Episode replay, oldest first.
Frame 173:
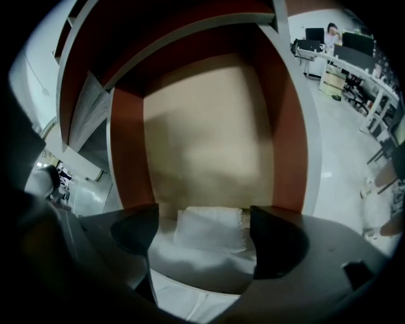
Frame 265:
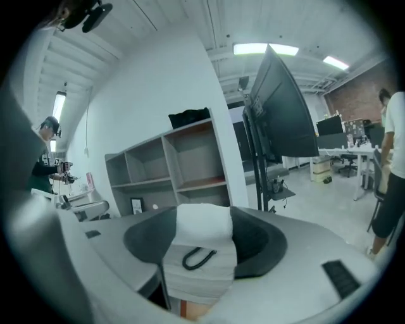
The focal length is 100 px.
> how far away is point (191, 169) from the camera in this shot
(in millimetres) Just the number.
564
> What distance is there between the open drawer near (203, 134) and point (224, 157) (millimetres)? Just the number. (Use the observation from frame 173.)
41
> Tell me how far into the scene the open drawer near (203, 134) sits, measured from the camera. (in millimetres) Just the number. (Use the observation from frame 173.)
119
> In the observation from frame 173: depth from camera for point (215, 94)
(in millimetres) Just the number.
108
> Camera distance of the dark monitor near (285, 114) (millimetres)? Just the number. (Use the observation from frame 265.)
463
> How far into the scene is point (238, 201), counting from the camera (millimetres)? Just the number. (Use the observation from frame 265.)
507
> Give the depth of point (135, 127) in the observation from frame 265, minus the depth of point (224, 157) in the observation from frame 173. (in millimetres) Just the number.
517
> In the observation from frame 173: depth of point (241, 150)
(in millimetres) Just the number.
109
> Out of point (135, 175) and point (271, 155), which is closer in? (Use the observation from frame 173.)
point (271, 155)
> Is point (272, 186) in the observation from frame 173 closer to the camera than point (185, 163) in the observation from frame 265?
yep
